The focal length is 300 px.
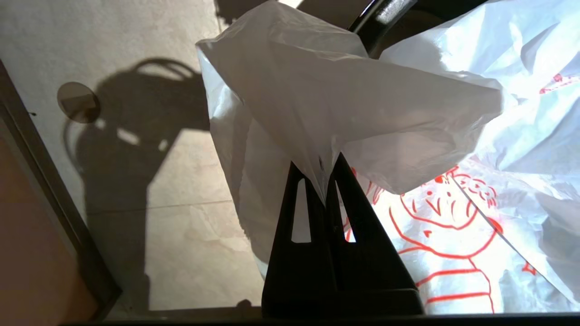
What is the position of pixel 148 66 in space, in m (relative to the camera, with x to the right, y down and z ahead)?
(-0.190, -0.138, 0.396)

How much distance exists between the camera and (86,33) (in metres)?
0.379

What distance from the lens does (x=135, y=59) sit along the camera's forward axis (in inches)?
15.44

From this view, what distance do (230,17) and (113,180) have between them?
1.031 feet

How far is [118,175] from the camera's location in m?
0.469

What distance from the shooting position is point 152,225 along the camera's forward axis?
0.509 metres

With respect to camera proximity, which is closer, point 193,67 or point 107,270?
point 193,67

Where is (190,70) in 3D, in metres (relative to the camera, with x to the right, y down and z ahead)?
(-0.133, -0.132, 0.397)

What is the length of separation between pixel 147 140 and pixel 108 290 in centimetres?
33.0

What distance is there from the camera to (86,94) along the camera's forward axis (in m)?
0.415

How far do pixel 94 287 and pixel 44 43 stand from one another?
0.417 metres

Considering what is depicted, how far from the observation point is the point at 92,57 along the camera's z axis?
0.392 meters

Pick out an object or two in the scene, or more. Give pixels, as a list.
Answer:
- new bag (344, 103)

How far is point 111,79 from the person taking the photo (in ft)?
1.326

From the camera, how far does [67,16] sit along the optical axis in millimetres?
370

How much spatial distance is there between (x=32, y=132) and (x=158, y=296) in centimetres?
36.4

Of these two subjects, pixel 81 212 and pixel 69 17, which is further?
pixel 81 212

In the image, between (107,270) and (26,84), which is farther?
(107,270)
